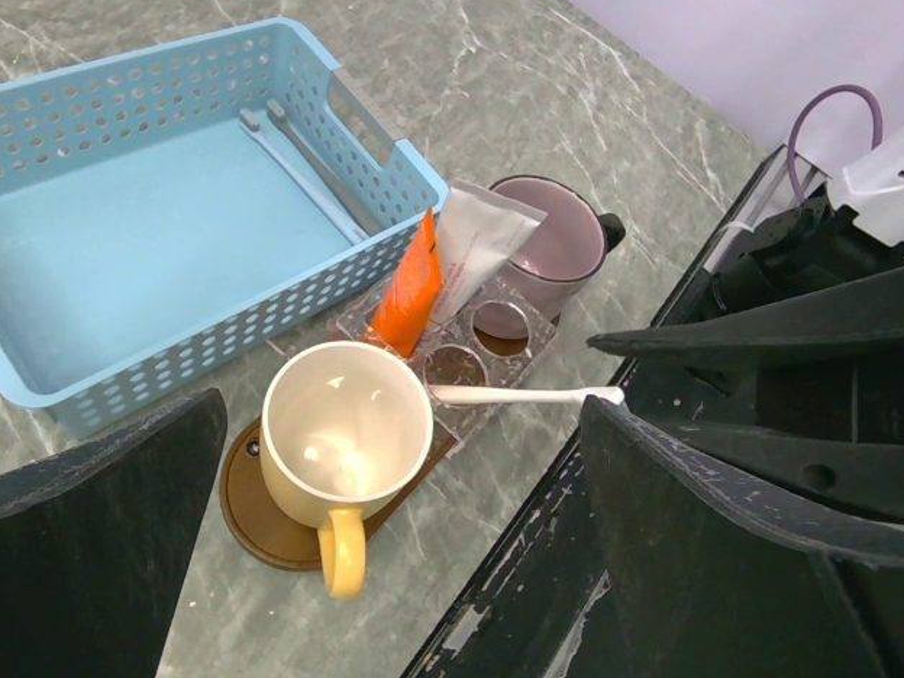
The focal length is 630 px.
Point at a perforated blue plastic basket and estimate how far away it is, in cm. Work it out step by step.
Location: (126, 245)
Endpoints: (94, 61), (247, 348)
Apparent size = sqrt((247 - 94)**2 + (348 - 61)**2) = 325 px
True size ~ 21.5 cm
Depth = focal length * true size / apparent size = 630 * 21.5 / 325 = 41.7 cm
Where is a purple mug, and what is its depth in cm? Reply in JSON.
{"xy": [557, 260], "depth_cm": 44.3}
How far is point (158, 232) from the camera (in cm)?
45.5
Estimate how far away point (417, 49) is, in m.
0.64
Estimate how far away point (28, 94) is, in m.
0.39
